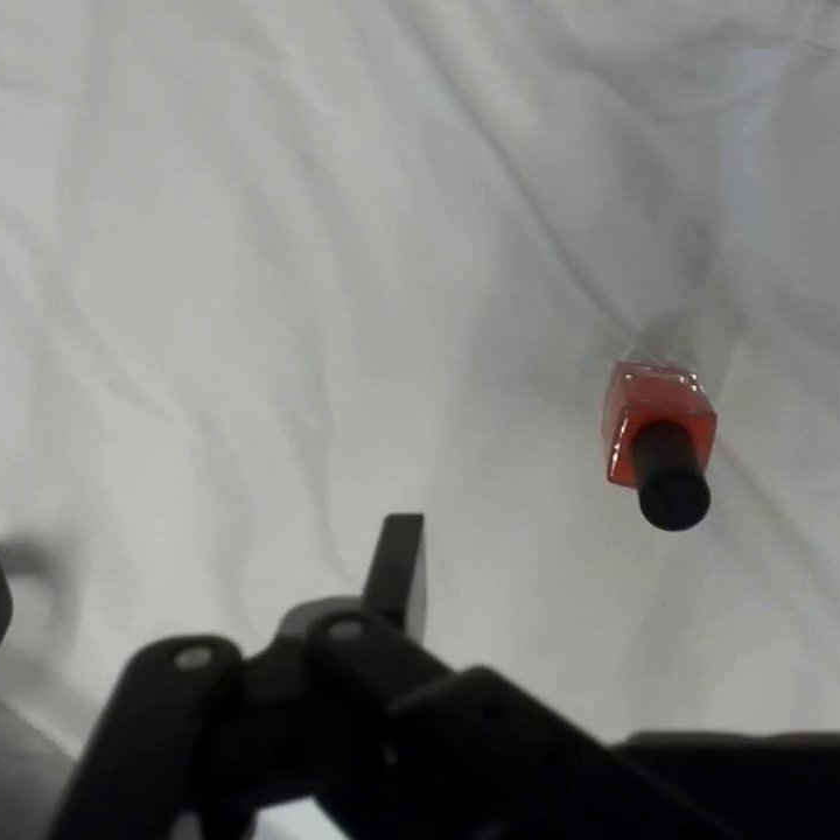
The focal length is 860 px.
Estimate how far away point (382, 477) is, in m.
0.295
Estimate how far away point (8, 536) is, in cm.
30.9
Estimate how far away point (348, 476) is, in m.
0.296
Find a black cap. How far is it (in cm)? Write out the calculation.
Pixel: (664, 459)
Endpoints: (636, 486), (699, 465)
Span in the image = √((699 - 636)² + (486 - 465)²) = 66 px
Physical span ≈ 1.6 cm
Distance from the camera = focal length × physical span / span in the image = 860 × 1.6 / 66 = 20.8 cm
